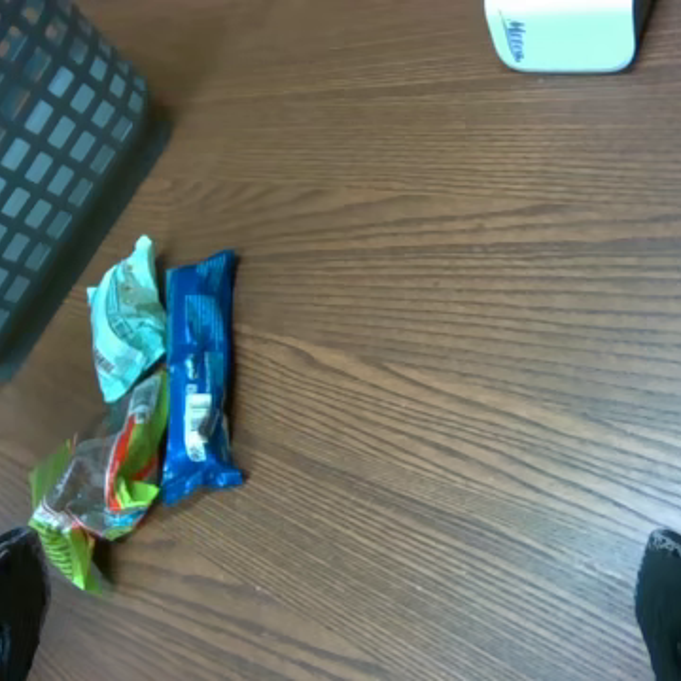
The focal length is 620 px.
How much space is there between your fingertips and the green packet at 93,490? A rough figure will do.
37 cm
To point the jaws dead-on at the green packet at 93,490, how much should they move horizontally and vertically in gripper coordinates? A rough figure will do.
left 17 cm, down 20 cm
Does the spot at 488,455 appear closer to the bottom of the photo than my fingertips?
no
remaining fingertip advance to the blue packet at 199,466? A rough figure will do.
26 cm
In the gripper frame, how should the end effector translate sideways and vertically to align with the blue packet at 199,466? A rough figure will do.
left 9 cm, down 18 cm
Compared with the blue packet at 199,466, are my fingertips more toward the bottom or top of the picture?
bottom
